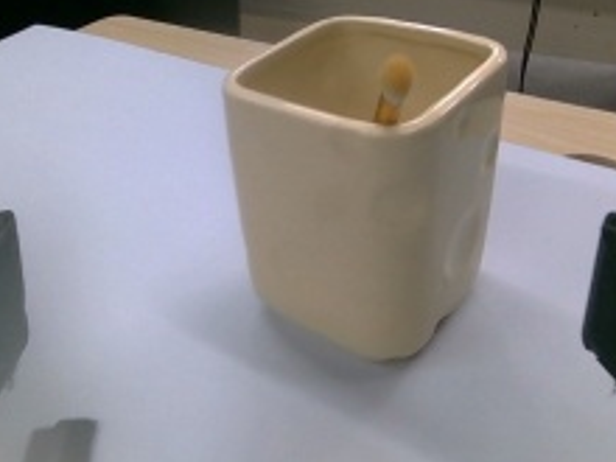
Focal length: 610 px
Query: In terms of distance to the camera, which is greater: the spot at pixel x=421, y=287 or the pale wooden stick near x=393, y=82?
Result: the spot at pixel x=421, y=287
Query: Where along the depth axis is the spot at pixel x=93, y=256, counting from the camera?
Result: 0.312 meters
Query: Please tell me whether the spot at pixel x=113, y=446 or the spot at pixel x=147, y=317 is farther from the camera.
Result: the spot at pixel x=147, y=317
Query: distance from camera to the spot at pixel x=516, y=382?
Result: 0.243 meters
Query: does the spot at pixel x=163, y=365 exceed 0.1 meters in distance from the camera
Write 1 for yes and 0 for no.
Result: 1
